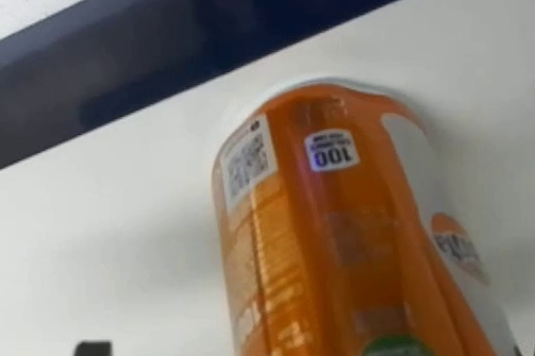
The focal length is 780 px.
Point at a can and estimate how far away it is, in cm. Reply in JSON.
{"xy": [350, 257], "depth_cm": 15.6}
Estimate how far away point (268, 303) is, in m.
0.16
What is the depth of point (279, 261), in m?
0.17
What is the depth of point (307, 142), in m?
0.18
